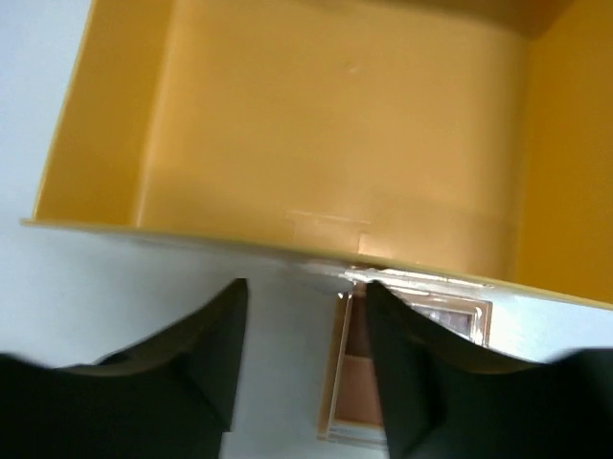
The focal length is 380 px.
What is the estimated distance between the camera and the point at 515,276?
0.171 m

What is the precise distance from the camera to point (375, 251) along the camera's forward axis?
0.563ft

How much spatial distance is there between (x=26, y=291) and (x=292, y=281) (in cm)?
11.9

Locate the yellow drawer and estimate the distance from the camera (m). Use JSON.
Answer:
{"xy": [335, 124], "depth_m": 0.180}

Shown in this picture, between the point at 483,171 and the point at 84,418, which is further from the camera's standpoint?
the point at 483,171

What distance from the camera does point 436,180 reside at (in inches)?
6.97

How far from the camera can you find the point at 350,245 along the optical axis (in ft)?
0.563

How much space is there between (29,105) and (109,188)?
0.078 m

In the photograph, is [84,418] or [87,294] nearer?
[84,418]

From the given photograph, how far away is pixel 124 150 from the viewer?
0.511 feet

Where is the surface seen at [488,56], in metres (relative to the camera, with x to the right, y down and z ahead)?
(0.087, -0.089, 0.187)

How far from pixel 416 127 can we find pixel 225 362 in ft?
0.451

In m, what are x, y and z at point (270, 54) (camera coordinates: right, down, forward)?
(-0.021, -0.089, 0.184)

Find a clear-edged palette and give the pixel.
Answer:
[356,382]

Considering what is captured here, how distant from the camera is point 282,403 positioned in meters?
0.162

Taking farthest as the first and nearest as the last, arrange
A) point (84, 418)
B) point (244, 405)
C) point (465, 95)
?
point (465, 95) → point (244, 405) → point (84, 418)

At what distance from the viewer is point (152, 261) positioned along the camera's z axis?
0.554ft

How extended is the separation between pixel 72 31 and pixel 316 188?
0.145 m

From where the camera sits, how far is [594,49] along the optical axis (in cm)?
15.0
